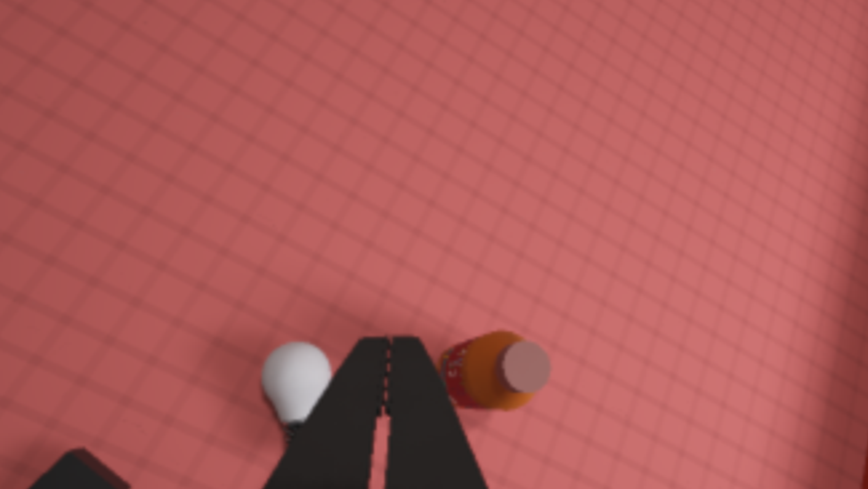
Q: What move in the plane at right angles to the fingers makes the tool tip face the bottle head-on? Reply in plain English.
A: Aiming the tool tip at the bottle without moving forward requires 5.1 cm right and 9.8 cm down.
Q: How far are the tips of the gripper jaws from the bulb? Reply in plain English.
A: Distance from the fingertips to the bulb: 17.7 cm.
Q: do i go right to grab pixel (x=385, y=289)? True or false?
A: False.
